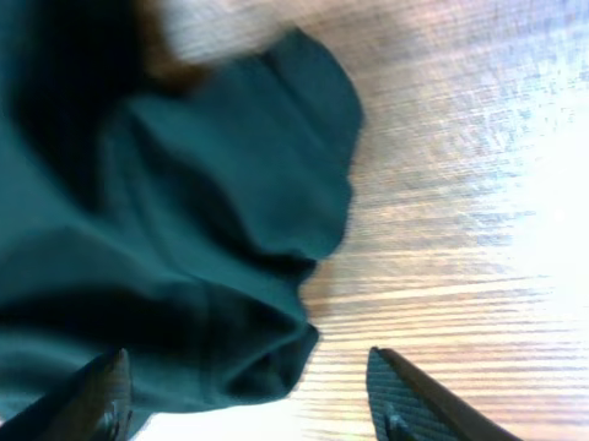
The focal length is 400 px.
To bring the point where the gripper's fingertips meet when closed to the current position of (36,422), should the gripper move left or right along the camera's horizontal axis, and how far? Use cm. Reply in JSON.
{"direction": "left", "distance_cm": 2.9}

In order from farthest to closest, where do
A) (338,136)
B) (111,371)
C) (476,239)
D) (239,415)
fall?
1. (239,415)
2. (476,239)
3. (338,136)
4. (111,371)

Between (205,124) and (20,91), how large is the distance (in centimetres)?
6.6

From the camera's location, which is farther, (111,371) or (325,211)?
(325,211)

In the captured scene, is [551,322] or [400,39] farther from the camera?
[551,322]

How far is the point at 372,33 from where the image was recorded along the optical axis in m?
0.114

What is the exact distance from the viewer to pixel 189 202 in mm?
141

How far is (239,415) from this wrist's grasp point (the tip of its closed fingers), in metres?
0.186

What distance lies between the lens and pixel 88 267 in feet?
0.556

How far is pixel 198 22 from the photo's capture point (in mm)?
116

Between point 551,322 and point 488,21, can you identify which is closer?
point 488,21

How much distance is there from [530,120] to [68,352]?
0.692 feet

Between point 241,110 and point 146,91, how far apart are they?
33mm

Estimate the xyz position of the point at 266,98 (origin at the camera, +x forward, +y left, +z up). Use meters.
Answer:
(0.122, 0.009, 0.037)

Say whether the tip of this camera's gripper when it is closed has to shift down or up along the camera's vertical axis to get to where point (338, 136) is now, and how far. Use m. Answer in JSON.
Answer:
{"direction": "up", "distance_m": 0.062}

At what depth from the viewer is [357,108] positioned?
0.125m

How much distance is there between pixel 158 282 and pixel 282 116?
93 millimetres

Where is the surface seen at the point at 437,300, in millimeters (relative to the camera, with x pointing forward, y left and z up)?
(173, -60, -34)

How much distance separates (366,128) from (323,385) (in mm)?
151

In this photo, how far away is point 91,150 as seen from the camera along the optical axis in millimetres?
137

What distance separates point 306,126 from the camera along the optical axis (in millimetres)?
127

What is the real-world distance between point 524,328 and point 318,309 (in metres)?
0.087

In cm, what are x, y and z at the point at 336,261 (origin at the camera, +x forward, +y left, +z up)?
(16.7, -1.7, -1.7)

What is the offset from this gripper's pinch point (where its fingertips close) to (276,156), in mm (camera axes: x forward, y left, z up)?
(38, -3, 56)

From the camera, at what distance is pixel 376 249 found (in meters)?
0.161

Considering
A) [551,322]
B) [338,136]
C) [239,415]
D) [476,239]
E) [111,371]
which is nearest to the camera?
[111,371]

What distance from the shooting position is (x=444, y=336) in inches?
7.32
